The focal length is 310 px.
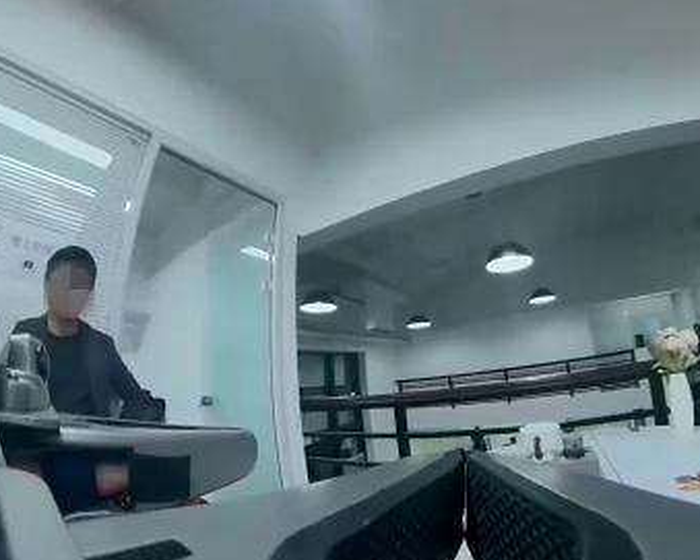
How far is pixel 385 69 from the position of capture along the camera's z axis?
7.622 ft

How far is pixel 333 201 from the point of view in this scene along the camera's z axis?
89.23 inches

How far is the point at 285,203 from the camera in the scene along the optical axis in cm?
232.8

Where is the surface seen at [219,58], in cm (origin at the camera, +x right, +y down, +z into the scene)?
(-105.8, -158.5, 216.0)

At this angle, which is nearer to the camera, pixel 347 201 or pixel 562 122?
pixel 562 122

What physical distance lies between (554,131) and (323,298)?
11.932 feet

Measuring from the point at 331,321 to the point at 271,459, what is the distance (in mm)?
3630

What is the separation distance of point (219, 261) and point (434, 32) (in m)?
2.203

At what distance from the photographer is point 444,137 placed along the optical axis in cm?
178.8

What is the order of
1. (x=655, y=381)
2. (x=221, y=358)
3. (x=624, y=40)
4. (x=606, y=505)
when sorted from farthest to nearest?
1. (x=221, y=358)
2. (x=624, y=40)
3. (x=655, y=381)
4. (x=606, y=505)

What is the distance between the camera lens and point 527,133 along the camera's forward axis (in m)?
1.432

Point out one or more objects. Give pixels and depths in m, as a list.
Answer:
- cup [542, 441]: 0.577 m
- vase [678, 383]: 0.555 m

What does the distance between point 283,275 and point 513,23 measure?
236.7 centimetres

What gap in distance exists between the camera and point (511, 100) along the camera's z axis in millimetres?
1554

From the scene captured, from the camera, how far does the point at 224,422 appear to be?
2151mm

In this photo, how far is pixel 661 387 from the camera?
81.8 centimetres

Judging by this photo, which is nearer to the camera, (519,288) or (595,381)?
(595,381)

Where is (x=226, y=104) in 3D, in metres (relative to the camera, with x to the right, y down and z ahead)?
(-0.908, -1.177, 2.113)
